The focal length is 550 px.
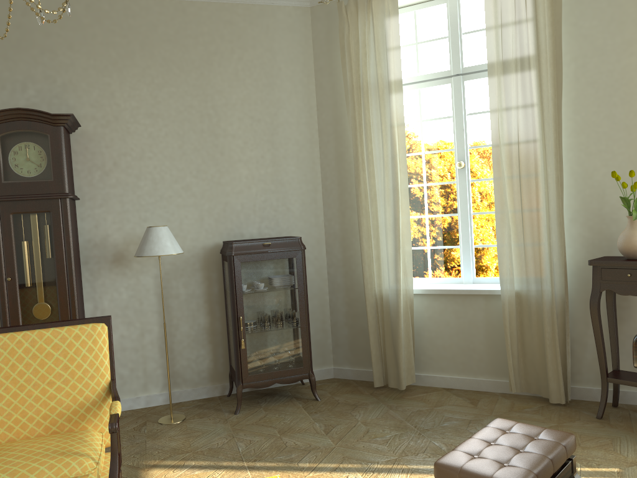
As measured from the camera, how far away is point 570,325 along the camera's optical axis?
4.28 meters

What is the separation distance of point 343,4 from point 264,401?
3.49m

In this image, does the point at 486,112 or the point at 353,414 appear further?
the point at 486,112

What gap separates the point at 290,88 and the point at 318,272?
1.73 meters

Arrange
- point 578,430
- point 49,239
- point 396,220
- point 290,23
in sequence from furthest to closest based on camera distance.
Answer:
point 290,23 > point 396,220 > point 49,239 > point 578,430

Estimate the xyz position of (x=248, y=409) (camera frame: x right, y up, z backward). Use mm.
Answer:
(-575, -1402, -4530)

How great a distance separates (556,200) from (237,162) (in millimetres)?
2678

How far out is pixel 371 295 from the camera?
4.82 meters

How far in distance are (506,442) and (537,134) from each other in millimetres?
2578

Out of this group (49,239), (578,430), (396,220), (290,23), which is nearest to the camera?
(578,430)

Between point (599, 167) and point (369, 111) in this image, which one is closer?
point (599, 167)

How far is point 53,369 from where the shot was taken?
9.14 ft

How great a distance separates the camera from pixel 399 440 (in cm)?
372

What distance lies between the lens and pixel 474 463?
2.12 meters

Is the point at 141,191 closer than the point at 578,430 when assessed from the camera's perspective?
No

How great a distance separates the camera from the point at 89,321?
2.90m

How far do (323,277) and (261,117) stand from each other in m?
1.59

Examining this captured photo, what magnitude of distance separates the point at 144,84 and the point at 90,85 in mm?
431

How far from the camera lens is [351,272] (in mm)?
5118

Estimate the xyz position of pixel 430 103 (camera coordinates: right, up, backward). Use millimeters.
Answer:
(1010, 1224, -4992)

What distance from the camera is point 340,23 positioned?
4818mm

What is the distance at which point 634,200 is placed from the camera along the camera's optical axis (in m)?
3.76

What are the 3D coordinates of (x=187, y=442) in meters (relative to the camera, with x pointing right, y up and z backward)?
(-0.94, -1.45, -3.94)
